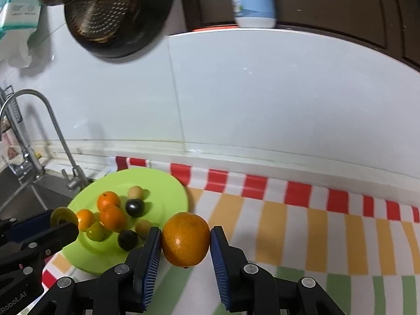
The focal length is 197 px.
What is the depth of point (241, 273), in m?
0.07
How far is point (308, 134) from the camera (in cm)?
24.5
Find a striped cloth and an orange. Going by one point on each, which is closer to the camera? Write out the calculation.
Striped cloth: pixel (310, 214), depth ≈ 24.9 cm
Orange: pixel (186, 239), depth ≈ 10.8 cm
Compare the depths: 10.8 < 24.9
Closer to the camera: orange
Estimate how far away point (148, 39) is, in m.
0.23
